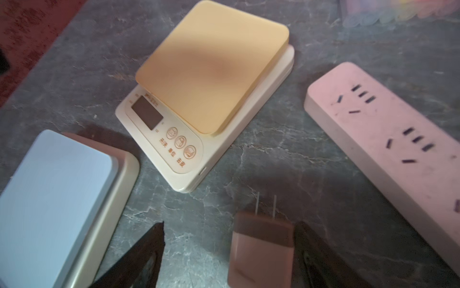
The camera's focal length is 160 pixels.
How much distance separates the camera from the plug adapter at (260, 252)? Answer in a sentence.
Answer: The scene depth at the plug adapter at (260, 252) is 10.7 centimeters.
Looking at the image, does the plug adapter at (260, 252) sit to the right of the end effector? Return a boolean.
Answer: True
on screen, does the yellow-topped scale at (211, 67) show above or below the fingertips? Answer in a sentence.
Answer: The yellow-topped scale at (211, 67) appears above the fingertips in the camera image.
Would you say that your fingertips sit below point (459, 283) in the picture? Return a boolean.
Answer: False.
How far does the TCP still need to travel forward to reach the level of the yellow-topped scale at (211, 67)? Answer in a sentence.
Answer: The gripper's remaining advance to be level with the yellow-topped scale at (211, 67) is 11.3 centimeters.
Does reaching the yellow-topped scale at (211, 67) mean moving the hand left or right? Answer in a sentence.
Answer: For alignment with the yellow-topped scale at (211, 67), the direction of travel is left.
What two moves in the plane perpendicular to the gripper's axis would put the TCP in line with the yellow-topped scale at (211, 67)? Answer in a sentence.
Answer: The sideways and vertical offset from the gripper's axis to the yellow-topped scale at (211, 67) is 1.7 centimeters to the left and 7.7 centimeters up.
